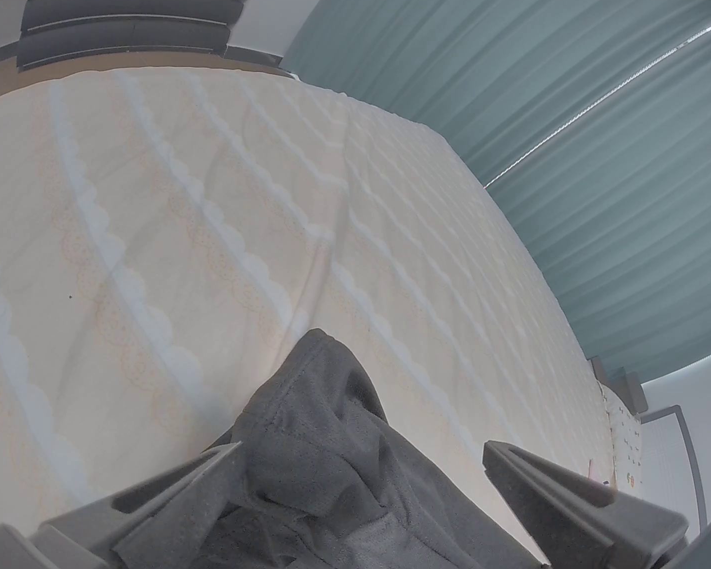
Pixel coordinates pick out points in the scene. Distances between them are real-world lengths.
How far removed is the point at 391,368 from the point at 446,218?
364mm

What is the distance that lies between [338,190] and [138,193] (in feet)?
0.647

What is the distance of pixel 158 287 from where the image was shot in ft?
0.431

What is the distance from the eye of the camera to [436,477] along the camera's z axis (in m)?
0.161

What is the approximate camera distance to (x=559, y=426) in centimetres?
39.6

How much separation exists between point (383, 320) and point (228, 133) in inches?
9.78

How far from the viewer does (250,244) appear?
188 mm

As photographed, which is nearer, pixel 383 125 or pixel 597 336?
pixel 383 125

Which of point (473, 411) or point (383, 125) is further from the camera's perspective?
point (383, 125)

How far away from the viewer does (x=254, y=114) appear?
28.6 centimetres

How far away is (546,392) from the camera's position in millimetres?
416

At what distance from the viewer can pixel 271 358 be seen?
15.1 centimetres

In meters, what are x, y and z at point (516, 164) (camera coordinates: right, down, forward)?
(0.832, -0.657, 1.188)

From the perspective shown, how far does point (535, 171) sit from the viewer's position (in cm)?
114.7

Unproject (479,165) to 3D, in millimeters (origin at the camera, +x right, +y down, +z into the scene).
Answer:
(671, -671, 1299)

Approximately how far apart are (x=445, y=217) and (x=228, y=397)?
0.471m

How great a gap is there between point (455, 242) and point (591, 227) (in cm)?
127.0

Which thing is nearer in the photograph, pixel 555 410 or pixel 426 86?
pixel 555 410

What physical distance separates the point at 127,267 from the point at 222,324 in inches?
2.69

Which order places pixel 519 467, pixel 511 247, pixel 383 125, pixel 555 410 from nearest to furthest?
pixel 519 467, pixel 555 410, pixel 383 125, pixel 511 247

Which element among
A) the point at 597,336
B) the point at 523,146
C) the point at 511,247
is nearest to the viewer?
the point at 511,247

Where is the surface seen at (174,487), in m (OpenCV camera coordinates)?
(-0.049, 0.051, 0.047)

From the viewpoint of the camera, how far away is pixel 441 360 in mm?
253
